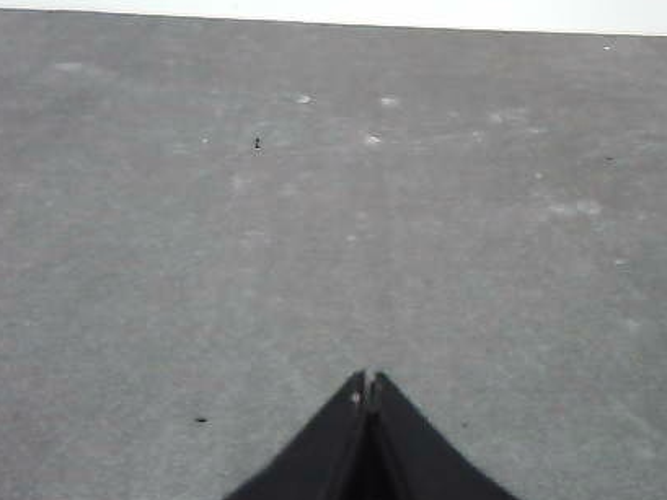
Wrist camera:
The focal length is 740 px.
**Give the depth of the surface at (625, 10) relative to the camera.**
69.8 centimetres

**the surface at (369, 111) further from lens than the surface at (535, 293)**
yes

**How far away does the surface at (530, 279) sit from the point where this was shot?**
36.5 centimetres

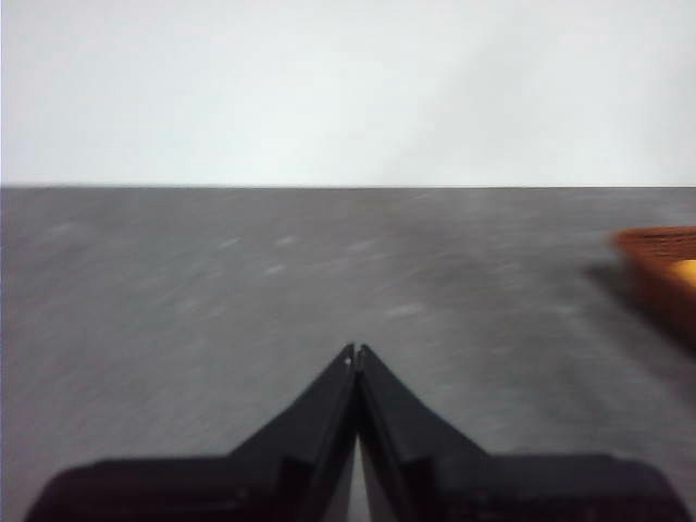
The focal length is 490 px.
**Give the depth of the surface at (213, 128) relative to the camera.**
67.6 centimetres

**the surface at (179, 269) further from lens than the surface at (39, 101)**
no

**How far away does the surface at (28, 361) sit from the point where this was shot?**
36.3 centimetres

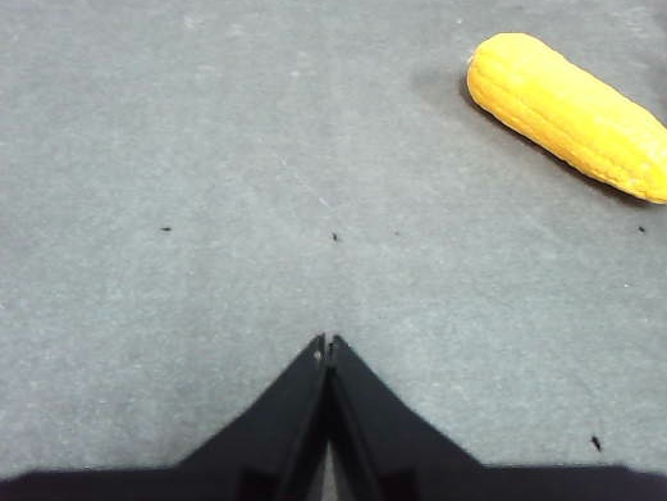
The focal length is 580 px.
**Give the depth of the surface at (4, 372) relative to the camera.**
19.5 centimetres

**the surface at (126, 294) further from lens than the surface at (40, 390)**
yes

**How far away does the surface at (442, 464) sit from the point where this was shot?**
7.9 centimetres

